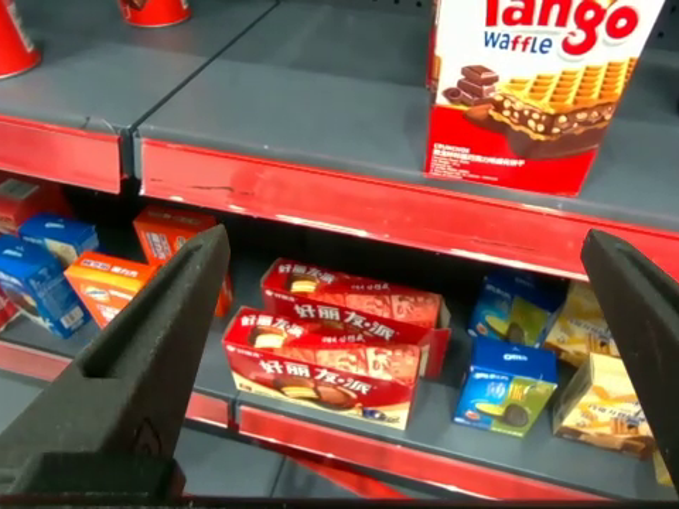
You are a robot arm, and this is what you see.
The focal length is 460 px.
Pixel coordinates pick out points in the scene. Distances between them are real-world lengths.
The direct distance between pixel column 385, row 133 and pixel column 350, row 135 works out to one inch.
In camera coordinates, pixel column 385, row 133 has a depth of thirteen inches.
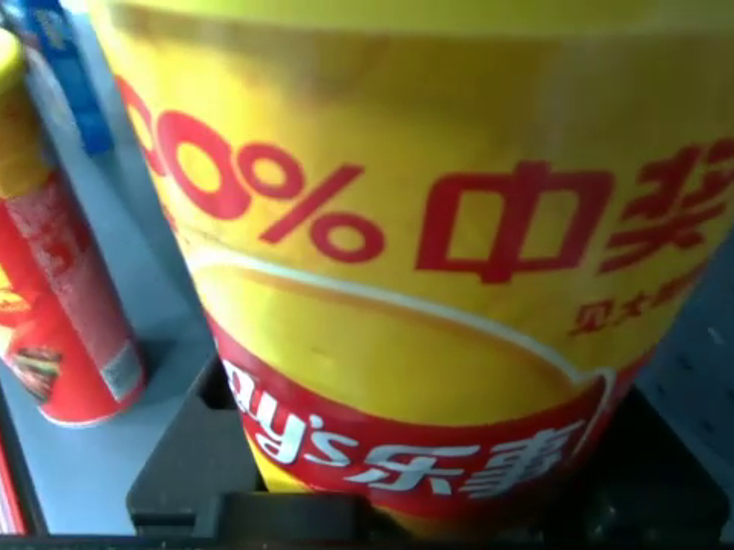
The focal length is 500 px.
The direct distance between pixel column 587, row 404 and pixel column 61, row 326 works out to ten inches.
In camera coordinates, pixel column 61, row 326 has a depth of nine inches.
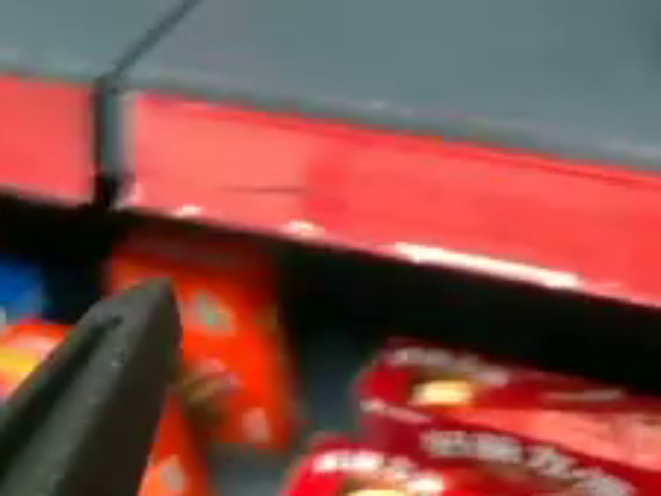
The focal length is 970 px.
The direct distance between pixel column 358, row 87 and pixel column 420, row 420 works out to twelve inches.
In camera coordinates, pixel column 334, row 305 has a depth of thirty-two inches.
